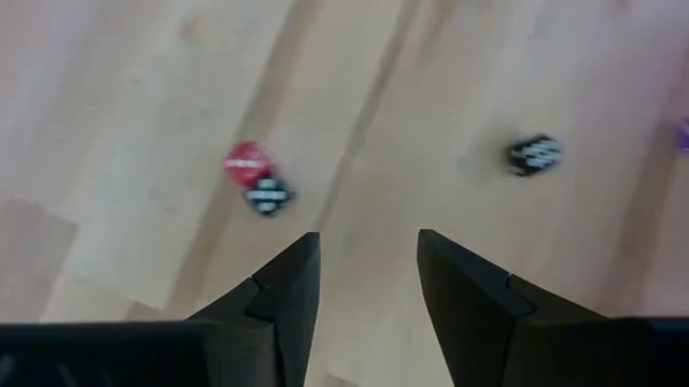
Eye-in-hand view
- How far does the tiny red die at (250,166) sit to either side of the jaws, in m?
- Just about 0.044 metres to the left.
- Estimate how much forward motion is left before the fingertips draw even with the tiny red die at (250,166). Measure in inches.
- 1.1 inches.
